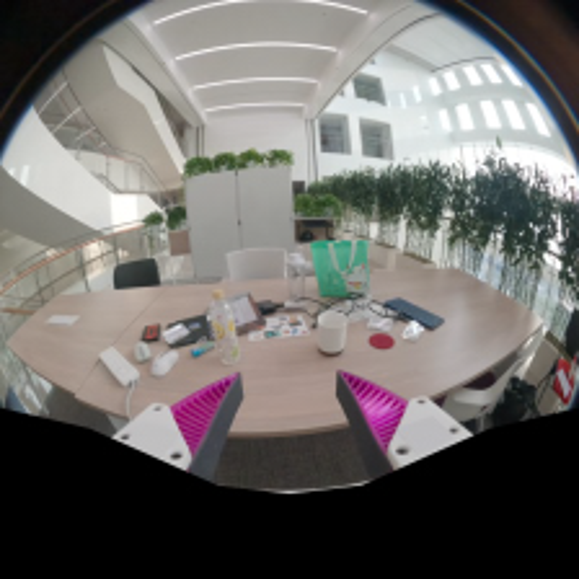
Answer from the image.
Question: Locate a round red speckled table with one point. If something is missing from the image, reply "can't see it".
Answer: can't see it

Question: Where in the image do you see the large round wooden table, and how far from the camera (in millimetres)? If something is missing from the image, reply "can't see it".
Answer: (285, 383), 545 millimetres

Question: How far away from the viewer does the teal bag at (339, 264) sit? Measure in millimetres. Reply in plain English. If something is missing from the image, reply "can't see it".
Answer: The camera sees the teal bag at (339, 264) at a depth of 983 millimetres.

